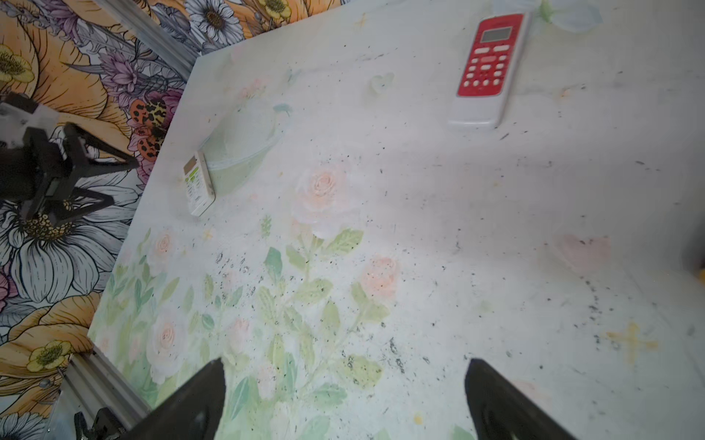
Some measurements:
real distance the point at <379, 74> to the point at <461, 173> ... 19 centimetres
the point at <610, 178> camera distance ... 21 centimetres
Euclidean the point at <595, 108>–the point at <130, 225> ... 88 centimetres
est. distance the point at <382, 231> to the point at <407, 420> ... 18 centimetres
